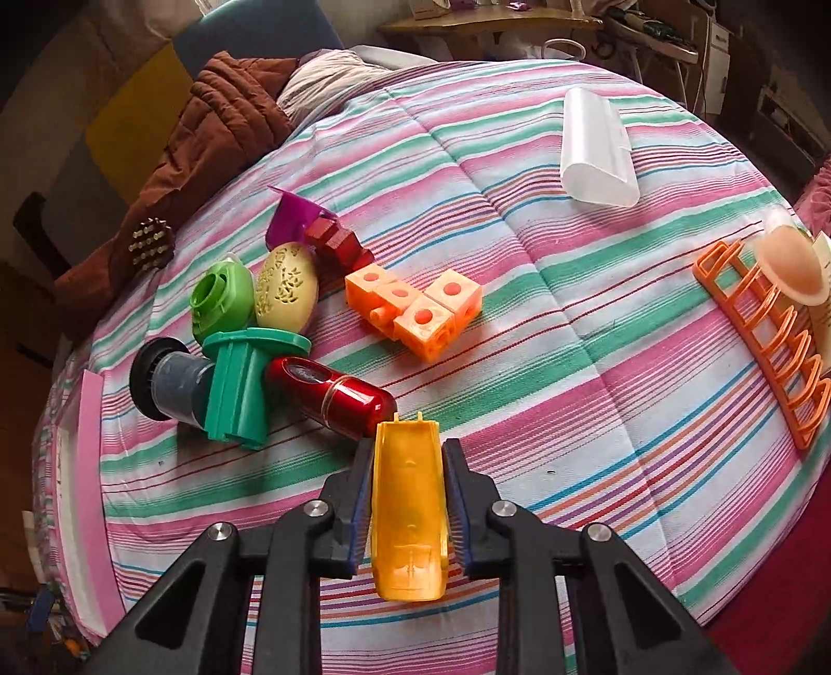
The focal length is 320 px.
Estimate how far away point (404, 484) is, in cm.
10.2
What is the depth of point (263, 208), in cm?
25.4
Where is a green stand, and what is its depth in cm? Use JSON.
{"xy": [238, 394], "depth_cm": 14.4}
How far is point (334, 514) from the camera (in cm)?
7.7
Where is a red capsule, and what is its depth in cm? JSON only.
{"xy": [333, 396], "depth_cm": 13.2}
